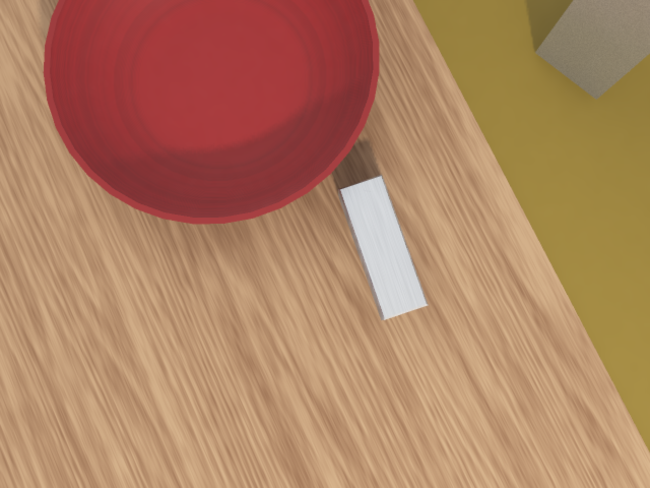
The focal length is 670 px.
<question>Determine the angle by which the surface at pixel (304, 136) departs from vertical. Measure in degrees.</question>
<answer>57</answer>
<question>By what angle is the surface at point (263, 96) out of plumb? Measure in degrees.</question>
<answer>90</answer>
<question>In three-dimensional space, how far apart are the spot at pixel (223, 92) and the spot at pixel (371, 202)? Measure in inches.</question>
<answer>4</answer>
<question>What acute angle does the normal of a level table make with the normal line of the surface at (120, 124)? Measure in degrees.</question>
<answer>35</answer>
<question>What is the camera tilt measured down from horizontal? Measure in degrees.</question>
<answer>83</answer>
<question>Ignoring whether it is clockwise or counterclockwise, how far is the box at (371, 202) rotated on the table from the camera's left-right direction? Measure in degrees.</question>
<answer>71</answer>
